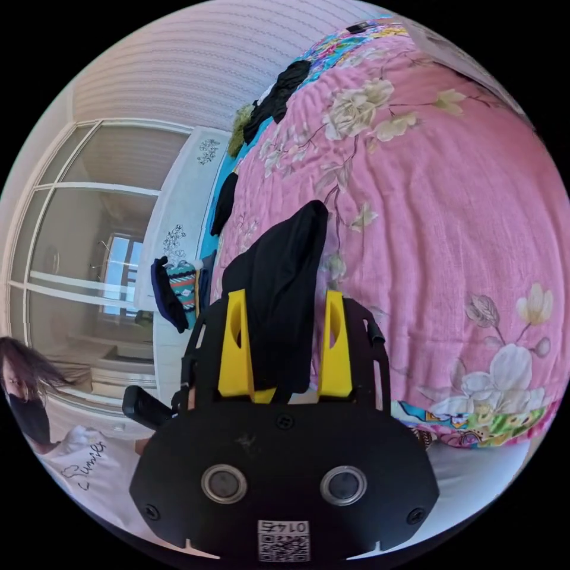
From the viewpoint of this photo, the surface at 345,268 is 189 mm away.
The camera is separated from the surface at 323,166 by 244 mm.
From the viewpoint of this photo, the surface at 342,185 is 203 mm away.
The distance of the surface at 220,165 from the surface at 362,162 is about 1807 mm.
